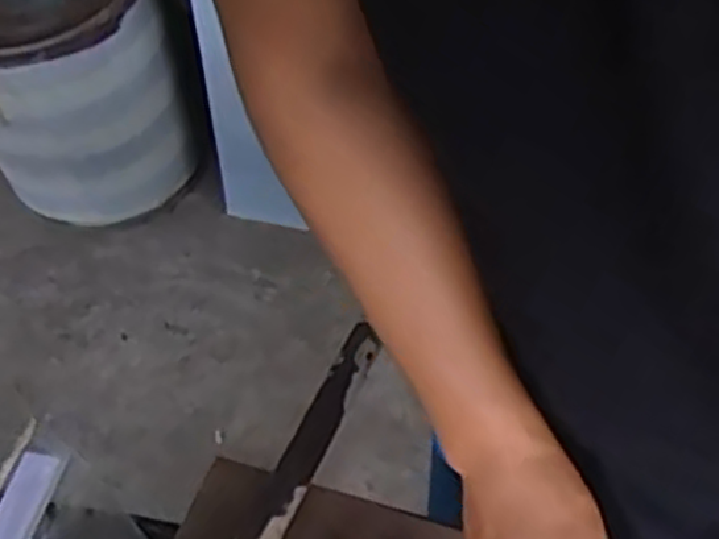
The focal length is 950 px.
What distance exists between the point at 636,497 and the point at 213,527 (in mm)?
291

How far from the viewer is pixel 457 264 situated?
49.2 cm

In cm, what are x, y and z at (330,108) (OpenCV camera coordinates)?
(-1.3, -7.5, 44.3)

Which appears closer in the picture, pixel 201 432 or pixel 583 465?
pixel 583 465

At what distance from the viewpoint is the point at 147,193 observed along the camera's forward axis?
1.836 metres

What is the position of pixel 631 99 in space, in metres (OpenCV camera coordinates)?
(0.083, -0.052, 0.284)

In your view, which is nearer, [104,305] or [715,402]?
[715,402]

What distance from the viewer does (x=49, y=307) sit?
5.768ft

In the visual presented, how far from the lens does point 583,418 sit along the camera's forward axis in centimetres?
47.1

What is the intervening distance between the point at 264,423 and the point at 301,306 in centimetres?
22.7

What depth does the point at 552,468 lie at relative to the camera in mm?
501

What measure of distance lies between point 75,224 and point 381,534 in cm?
131.2

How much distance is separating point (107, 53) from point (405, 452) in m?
0.817

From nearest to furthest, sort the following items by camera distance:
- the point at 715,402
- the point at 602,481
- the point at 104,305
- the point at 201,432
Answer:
1. the point at 715,402
2. the point at 602,481
3. the point at 201,432
4. the point at 104,305

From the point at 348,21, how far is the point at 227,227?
1.405 m

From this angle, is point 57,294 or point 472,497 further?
point 57,294

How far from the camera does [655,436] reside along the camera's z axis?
1.438 ft

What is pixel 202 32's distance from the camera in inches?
61.96

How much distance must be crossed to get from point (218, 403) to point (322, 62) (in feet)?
4.064

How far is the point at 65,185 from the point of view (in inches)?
68.10

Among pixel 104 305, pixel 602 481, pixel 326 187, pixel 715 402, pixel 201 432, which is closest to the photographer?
pixel 715 402

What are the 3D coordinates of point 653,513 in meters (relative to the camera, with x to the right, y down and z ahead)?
(0.160, 0.132, 0.514)

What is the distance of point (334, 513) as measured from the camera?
66.7 centimetres
